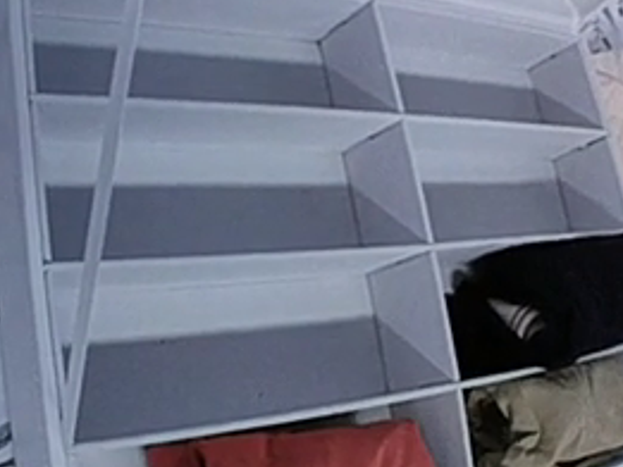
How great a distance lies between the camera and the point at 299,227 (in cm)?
35.7

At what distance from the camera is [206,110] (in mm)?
297

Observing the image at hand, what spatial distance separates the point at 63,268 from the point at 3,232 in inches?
1.52

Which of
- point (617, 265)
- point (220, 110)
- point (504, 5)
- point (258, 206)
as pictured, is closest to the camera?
point (220, 110)

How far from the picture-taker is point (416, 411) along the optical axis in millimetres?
341

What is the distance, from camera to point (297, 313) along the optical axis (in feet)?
1.129

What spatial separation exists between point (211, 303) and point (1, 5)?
0.142m

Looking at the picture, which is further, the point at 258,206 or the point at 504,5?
the point at 504,5

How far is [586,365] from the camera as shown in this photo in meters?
0.383

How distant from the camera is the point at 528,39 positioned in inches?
17.28

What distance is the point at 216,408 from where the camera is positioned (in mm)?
310

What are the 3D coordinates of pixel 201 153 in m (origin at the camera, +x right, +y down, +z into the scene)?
(-0.046, -0.034, 0.339)

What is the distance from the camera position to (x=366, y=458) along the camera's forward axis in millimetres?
295

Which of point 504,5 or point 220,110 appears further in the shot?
point 504,5

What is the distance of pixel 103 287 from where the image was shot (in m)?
0.292

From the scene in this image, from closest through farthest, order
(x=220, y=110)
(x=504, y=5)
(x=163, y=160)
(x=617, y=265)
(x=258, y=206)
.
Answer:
(x=220, y=110) → (x=163, y=160) → (x=258, y=206) → (x=617, y=265) → (x=504, y=5)

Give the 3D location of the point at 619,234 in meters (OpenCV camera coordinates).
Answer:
(0.161, 0.002, 0.407)

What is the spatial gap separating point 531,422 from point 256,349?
0.125 metres

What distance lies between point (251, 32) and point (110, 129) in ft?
0.620

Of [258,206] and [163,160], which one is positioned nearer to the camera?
[163,160]

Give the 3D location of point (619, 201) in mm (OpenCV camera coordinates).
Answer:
(175, -16, 440)

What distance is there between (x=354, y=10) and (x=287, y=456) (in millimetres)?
204

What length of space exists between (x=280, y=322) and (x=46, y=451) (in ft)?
0.418
